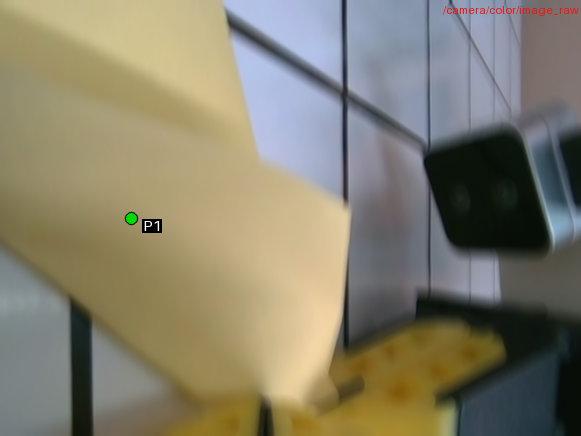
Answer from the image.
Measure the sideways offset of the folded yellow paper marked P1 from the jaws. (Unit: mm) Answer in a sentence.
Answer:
To be in line with the folded yellow paper marked P1, the fingertips should slide 24 mm left.
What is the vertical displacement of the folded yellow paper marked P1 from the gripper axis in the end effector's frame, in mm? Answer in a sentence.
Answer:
In the end effector frame, the vertical misalignment between the approach axis and the folded yellow paper marked P1 is 46 mm up.
